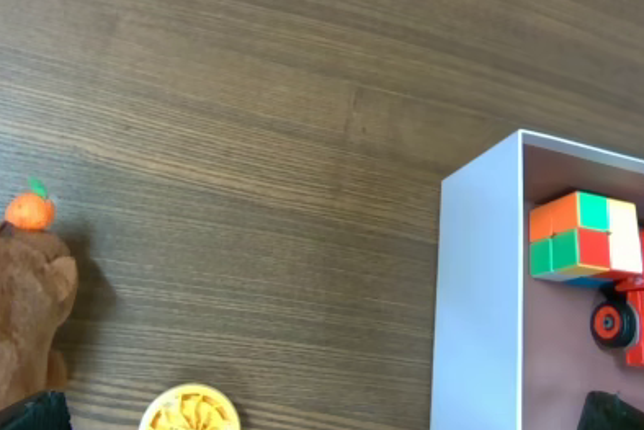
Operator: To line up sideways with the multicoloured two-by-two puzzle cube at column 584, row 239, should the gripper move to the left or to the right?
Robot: Right
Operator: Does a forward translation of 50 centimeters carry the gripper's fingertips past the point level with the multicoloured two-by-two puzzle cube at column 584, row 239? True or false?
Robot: True
